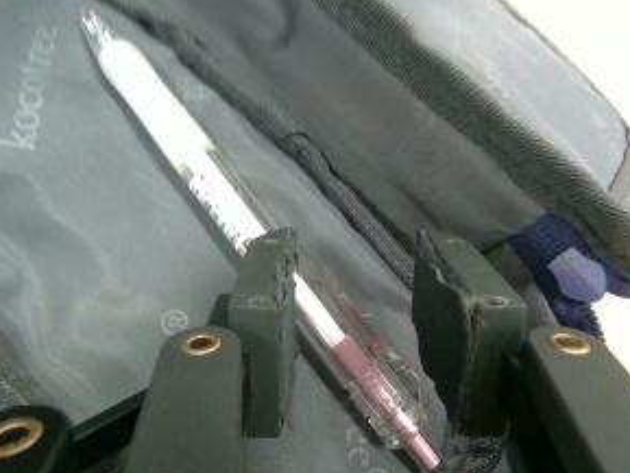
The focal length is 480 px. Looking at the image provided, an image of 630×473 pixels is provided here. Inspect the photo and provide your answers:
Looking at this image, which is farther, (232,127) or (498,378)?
(232,127)

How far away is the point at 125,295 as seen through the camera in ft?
0.364

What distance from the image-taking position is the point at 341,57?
11.8 centimetres

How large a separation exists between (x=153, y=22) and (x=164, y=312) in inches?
3.30

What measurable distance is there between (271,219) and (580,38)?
0.536 ft

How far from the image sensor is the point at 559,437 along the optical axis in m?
0.056

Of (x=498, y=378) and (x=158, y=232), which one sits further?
(x=158, y=232)

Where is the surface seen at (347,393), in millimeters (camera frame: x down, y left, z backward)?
(37, -8, -112)

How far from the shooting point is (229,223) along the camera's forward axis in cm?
11.9

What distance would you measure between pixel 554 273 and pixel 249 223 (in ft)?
0.235

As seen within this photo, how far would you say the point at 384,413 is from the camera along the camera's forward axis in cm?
10.5

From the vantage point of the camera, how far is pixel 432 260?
0.297 ft

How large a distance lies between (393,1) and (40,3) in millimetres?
98

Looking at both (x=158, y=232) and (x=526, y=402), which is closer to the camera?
(x=526, y=402)

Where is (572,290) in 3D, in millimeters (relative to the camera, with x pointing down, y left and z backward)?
(12, -59, -107)

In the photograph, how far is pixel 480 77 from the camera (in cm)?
10.7

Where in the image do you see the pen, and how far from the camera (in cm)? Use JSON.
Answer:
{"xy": [186, 142], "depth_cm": 12.3}

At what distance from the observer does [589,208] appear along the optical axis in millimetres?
101
